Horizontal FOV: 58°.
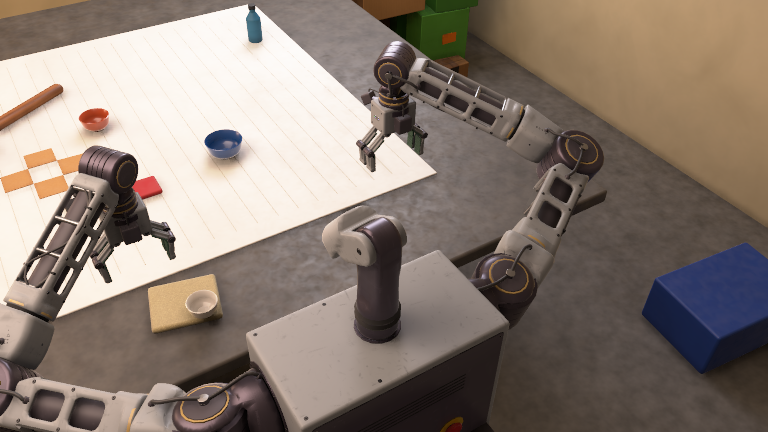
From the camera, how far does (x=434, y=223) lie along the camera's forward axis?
2.084 m

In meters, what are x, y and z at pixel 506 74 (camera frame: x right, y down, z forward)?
(0.767, -0.886, 4.307)

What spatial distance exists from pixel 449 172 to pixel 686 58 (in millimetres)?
1740

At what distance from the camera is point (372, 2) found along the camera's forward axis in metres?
3.724

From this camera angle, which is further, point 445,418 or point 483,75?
point 483,75

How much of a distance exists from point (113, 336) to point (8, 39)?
1.826 metres

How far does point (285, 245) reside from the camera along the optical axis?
2.002 meters

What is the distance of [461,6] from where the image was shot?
13.203 ft

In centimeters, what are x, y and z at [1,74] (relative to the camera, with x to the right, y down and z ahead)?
(-149.5, -55.3, 268.9)

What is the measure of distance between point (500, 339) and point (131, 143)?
174.8cm

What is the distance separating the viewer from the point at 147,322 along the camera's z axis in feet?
5.836

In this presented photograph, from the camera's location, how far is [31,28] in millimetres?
3002

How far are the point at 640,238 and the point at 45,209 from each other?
8.133 feet

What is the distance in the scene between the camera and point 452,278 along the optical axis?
42.10 inches

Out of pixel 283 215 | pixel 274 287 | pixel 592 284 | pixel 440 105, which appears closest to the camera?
pixel 440 105

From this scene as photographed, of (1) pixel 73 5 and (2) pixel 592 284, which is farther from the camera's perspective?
(1) pixel 73 5

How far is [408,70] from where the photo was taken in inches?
53.04

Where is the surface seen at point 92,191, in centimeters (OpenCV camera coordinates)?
(-48.7, -4.1, 114.9)

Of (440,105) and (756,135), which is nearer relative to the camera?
(440,105)

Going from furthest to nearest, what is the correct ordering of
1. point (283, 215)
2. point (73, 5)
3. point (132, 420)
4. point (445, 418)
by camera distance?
point (73, 5) → point (283, 215) → point (445, 418) → point (132, 420)

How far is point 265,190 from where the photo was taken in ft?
7.144

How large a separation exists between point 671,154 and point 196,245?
2638mm

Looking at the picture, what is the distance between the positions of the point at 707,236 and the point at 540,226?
2.339 metres
